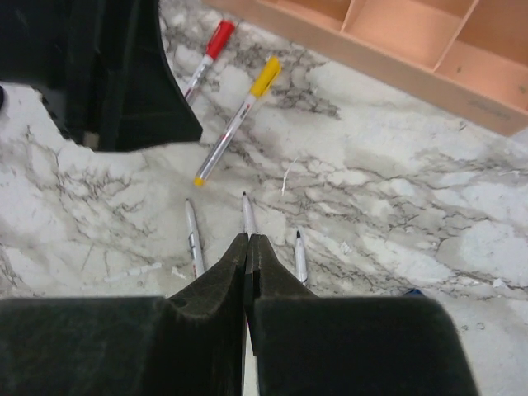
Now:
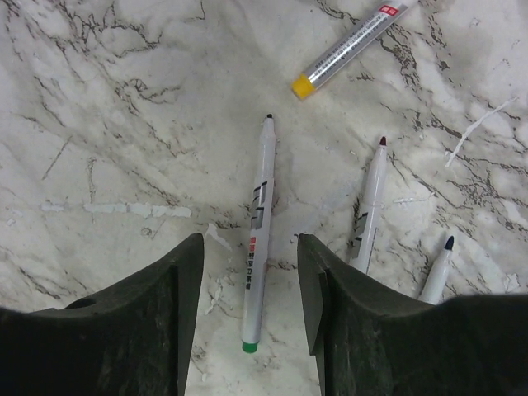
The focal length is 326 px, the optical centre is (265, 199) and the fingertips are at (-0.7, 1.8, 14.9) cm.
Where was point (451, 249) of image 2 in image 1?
[300, 238]
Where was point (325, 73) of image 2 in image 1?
[206, 171]
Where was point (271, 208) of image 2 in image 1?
[200, 246]
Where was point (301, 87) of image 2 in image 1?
[197, 181]
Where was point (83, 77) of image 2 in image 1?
[97, 210]
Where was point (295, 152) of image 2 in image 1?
[206, 213]
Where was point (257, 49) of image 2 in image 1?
[175, 172]
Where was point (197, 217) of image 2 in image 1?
[165, 265]
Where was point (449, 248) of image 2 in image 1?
[298, 237]
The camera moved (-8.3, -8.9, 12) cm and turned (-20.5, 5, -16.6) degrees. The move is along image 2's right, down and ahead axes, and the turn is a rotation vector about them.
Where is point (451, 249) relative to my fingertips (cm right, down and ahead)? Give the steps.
In image 1: (300, 238)
Lens distortion: small
With the camera's turn undone = (300, 238) rotated by (20.5, -5, 16.6) degrees = (276, 126)
Disparity in x = 276 - 451 = -175 px
Pixels from centre = 276 - 265 = 11 px
Depth = (focal length · move right - pixels from centre · move ahead) / disparity = (326 · (-8.3) - 11 · 12) / (-175) = (-2705.8 - 132) / (-175) = -2837.8 / (-175) = 16.2 cm
Right of the camera ≈ 9.4 cm
Down from the camera ≈ 2.5 cm
From the fingertips = (right, down, depth) - fingertips = (9.4, 2.5, 16.2) - (-0.7, 1.8, 14.9) = (10.1, 0.7, 1.3) cm
If I closed now, would that point be between the fingertips? no
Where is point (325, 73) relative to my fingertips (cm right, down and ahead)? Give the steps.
In image 1: (206, 171)
Lens distortion: small
With the camera's turn undone = (206, 171) rotated by (20.5, -5, 16.6) degrees = (198, 21)
Disparity in x = 198 - 325 = -127 px
Pixels from centre = 198 - 265 = -67 px
Depth = (focal length · move right - pixels from centre · move ahead) / disparity = (326 · (-8.3) - (-67) · 12) / (-127) = (-2705.8 - (-804)) / (-127) = -1901.8 / (-127) = 15.0 cm
Right of the camera = (x - centre x) · depth / focal length = (325 - 265) · 15.0 / 326 = 2.8 cm
Down from the camera = (y - centre y) · depth / focal length = (73 - 199) · 15.0 / 326 = -5.8 cm
From the fingertips = (right, down, depth) - fingertips = (2.8, -5.8, 15.0) - (-0.7, 1.8, 14.9) = (3.5, -7.6, 0.1) cm
If I closed now, would that point be between the fingertips? no
